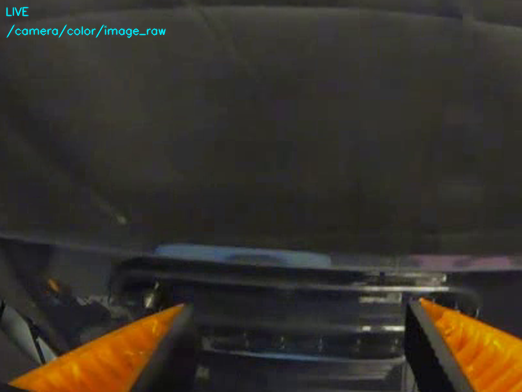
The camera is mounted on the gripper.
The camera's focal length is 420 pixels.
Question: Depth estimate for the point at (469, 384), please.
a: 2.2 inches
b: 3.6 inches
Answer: b

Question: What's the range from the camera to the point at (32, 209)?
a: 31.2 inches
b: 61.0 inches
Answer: a

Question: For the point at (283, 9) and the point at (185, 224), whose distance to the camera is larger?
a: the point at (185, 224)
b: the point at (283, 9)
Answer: a

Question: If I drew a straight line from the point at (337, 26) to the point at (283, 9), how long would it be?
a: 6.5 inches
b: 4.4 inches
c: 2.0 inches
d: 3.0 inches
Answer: d

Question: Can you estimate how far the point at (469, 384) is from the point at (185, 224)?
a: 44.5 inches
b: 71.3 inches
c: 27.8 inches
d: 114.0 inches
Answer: c

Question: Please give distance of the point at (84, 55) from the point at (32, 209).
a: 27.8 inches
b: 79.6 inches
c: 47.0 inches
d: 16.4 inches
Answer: d

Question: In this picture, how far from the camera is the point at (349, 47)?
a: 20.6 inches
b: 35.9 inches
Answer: a

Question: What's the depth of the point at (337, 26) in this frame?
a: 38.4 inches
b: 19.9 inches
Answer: b

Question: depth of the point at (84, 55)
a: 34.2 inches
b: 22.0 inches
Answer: b

